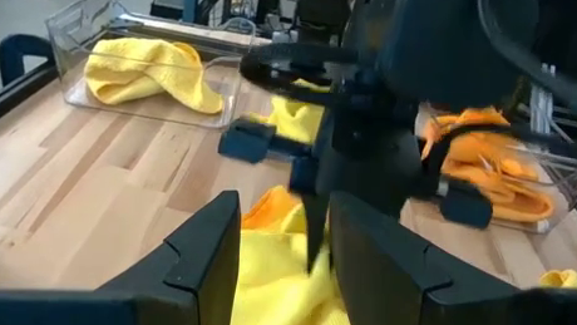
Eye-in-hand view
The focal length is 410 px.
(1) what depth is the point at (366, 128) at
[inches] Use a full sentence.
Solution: The range from the camera to the point at (366, 128) is 9.3 inches.
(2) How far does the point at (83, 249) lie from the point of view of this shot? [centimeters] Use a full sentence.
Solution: The z-distance from the camera to the point at (83, 249) is 34.0 centimeters.
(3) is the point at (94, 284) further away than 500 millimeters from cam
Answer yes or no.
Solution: no
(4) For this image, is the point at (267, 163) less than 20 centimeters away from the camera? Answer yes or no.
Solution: no
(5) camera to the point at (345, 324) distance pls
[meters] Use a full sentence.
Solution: From the viewpoint of this photo, the point at (345, 324) is 0.265 meters away.
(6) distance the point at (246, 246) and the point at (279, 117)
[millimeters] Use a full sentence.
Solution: The point at (246, 246) and the point at (279, 117) are 241 millimeters apart.
